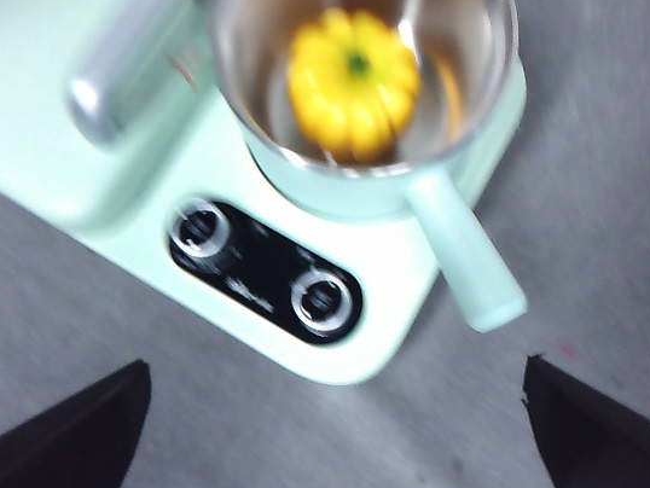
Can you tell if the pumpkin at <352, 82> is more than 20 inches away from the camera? No
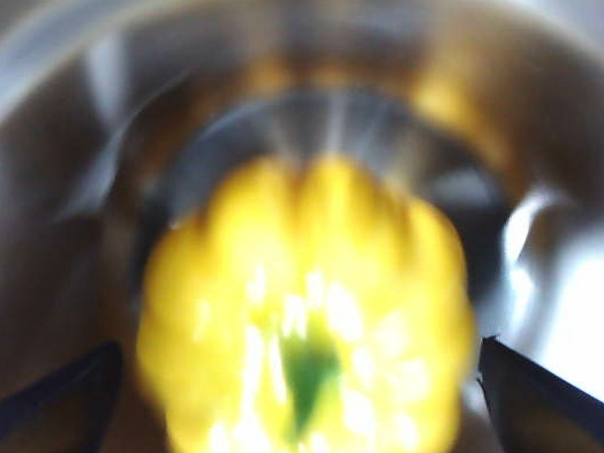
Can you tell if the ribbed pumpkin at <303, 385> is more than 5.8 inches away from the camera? No
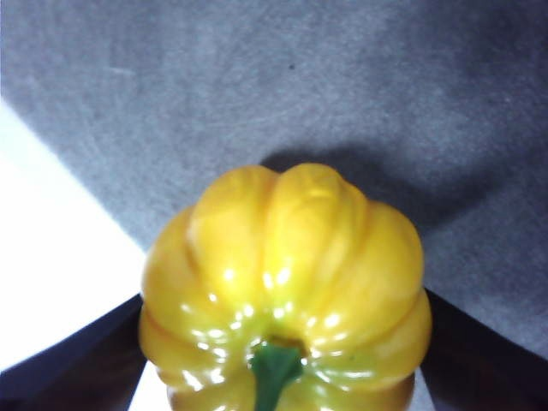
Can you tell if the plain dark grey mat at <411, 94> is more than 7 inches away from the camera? No
